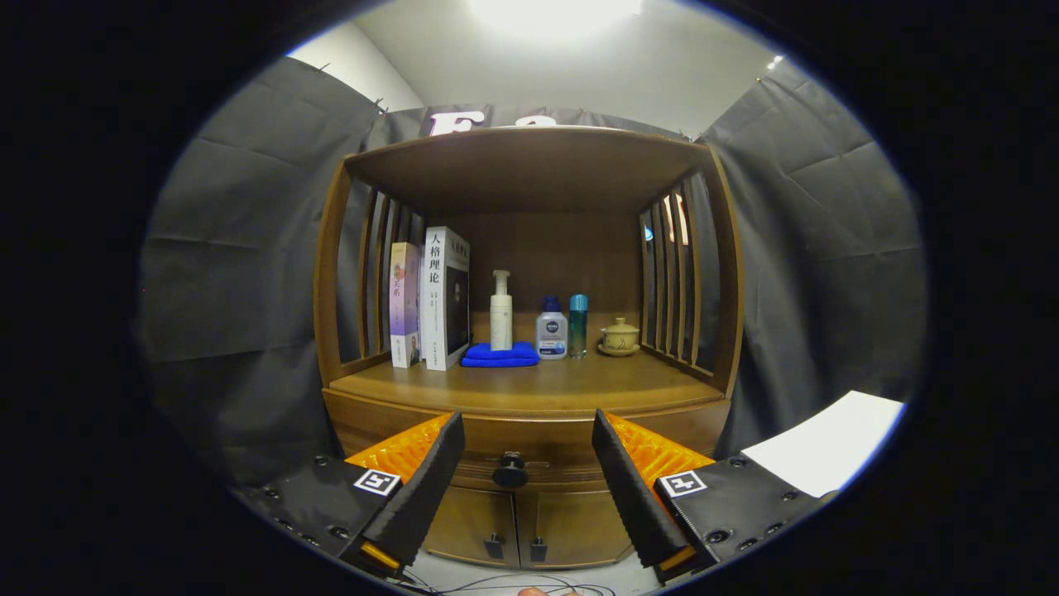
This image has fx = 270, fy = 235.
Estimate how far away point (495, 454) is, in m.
0.262
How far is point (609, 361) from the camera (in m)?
0.487
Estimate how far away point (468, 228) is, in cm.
61.8
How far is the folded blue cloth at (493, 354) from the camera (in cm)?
47.2
